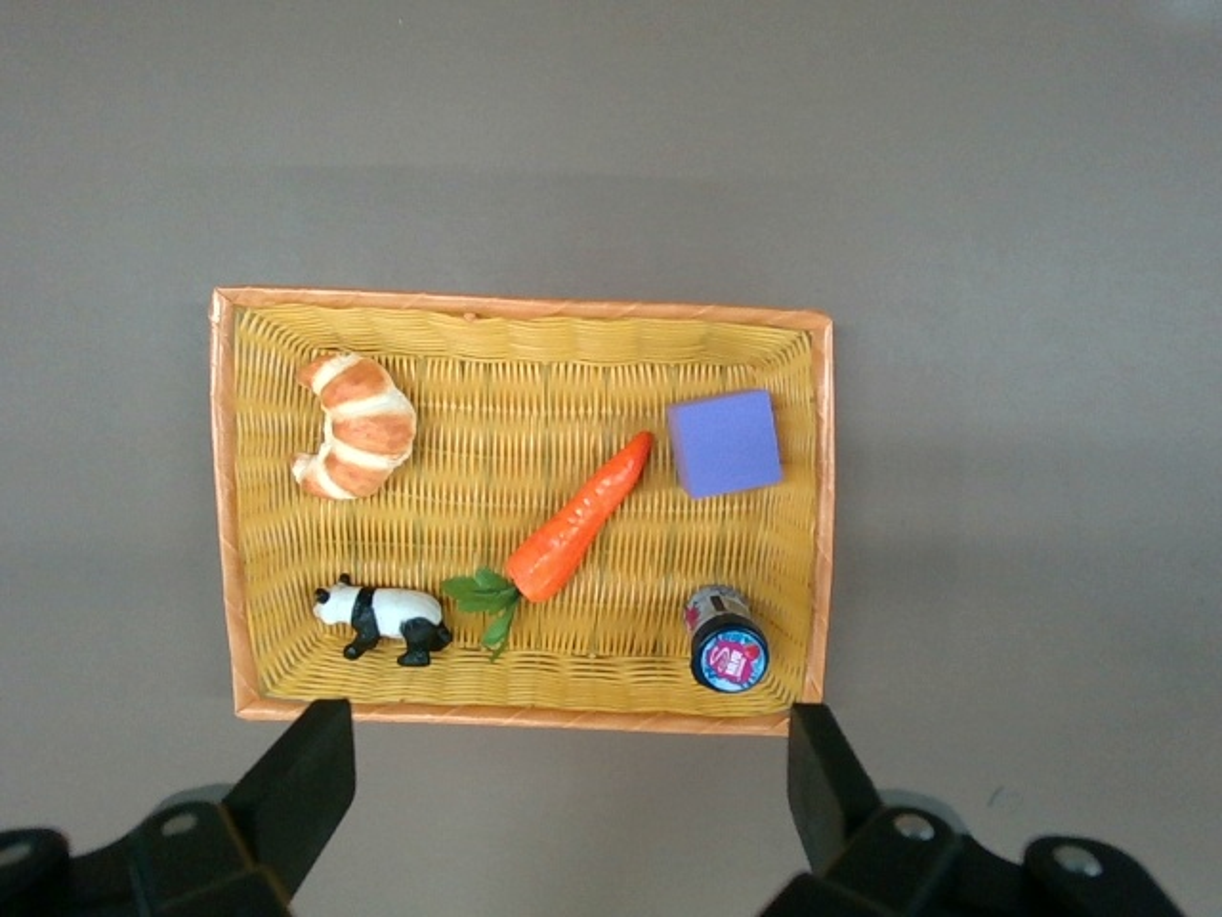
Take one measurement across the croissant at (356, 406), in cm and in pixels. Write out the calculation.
Actual size ≈ 9.5 cm
Edge pixels: (351, 498), (360, 355)
Apparent size = sqrt((360 - 351)^2 + (498 - 355)^2) = 143 px
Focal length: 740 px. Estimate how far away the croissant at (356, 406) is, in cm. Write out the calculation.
Distance = focal length * actual size / apparent size = 740 * 9.5 / 143 = 49.2 cm
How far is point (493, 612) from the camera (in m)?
0.52
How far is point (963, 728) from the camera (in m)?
0.57
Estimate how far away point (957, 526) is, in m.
0.55
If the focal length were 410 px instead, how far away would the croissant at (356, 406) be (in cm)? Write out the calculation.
Distance = focal length * actual size / apparent size = 410 * 9.5 / 143 = 27.2 cm
